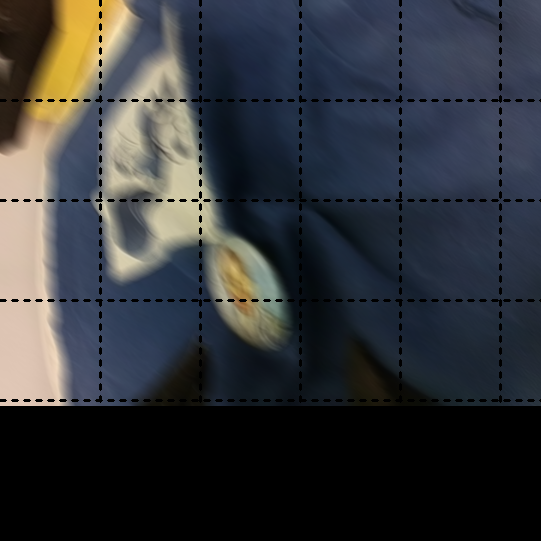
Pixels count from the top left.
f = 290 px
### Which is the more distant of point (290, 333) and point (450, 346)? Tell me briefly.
Point (290, 333) is further.

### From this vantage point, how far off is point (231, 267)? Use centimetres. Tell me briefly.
I'd say 10.1 cm.

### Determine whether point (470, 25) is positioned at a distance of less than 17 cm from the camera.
Yes.

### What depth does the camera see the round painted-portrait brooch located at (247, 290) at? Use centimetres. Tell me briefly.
9.5 cm, roughly.

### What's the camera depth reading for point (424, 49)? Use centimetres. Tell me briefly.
The camera is 8.6 cm from point (424, 49).

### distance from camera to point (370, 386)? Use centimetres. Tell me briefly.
Maybe 6.6 cm.

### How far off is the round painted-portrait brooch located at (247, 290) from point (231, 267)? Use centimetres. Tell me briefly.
approx 1.1 cm

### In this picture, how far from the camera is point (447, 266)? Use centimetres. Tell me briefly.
Close to 7.8 cm.

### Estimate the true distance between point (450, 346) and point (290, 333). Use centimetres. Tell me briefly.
Estimated: 6.0 cm.

